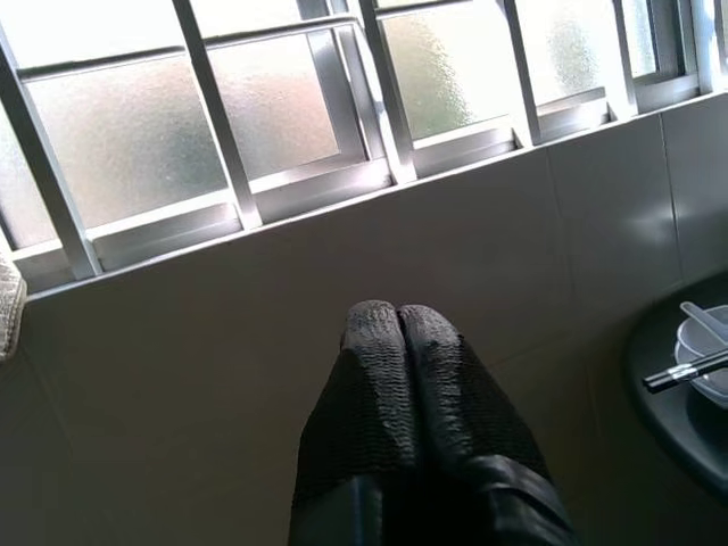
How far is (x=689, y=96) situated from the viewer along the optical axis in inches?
28.08

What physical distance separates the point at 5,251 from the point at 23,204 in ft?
0.246

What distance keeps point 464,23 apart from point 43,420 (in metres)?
0.641

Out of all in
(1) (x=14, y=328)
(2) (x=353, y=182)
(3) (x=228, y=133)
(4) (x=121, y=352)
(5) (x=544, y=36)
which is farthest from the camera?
(5) (x=544, y=36)

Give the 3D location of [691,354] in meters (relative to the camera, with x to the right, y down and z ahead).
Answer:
(0.282, 0.070, 0.398)

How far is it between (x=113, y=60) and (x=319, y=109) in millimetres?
221

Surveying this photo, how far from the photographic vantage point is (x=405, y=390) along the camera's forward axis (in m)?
0.067

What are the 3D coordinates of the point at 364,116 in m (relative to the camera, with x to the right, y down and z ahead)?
(-0.003, -0.191, 0.554)

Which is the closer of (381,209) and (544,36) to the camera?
(381,209)

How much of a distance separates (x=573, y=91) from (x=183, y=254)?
1.944 ft

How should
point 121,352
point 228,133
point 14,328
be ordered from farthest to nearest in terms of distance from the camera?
point 228,133, point 121,352, point 14,328

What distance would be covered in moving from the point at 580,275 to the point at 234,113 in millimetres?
466

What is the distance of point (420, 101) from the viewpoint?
0.591 meters

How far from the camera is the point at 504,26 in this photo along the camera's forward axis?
0.574 meters

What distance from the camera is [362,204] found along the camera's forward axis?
1.566 feet

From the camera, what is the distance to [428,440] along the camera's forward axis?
2.40 inches

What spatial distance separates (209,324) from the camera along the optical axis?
43.9 centimetres

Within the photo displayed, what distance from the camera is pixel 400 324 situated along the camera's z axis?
0.084m

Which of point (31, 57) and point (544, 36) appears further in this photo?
point (544, 36)

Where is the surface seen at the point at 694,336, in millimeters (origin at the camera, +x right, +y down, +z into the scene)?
(298, 56, 416)

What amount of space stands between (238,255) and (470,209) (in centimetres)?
25.8

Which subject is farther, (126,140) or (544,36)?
(544,36)

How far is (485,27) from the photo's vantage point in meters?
0.598
